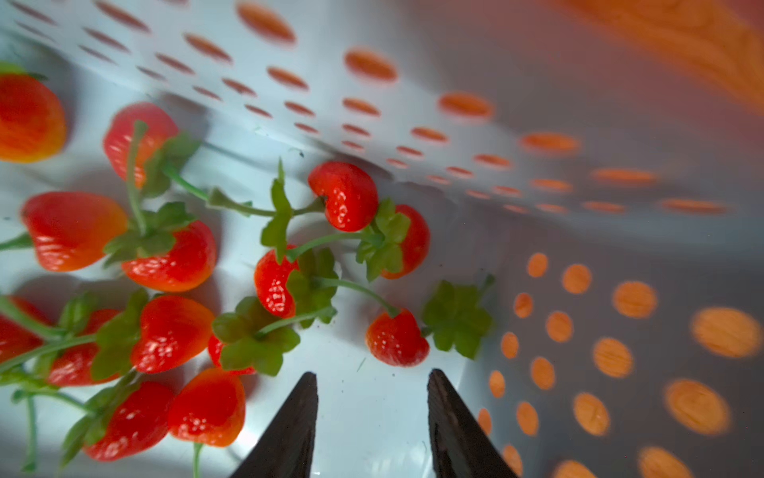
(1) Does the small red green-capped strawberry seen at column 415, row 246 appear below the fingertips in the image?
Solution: no
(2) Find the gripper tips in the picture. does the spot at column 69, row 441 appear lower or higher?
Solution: lower
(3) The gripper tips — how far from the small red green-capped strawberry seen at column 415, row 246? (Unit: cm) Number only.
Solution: 4.9
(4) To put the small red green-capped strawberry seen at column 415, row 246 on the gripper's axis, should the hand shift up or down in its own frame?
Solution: up
